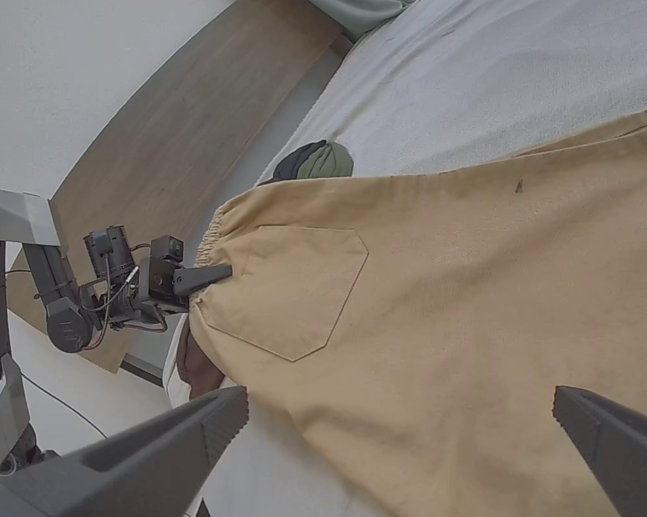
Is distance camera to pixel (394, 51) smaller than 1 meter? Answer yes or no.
Yes

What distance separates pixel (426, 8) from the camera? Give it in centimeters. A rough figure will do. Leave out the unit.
77

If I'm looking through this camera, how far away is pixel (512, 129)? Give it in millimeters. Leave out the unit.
244

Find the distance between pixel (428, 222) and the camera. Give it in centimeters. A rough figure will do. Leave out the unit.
25

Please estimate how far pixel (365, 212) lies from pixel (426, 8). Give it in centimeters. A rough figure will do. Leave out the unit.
86

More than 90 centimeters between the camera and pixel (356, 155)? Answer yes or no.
No

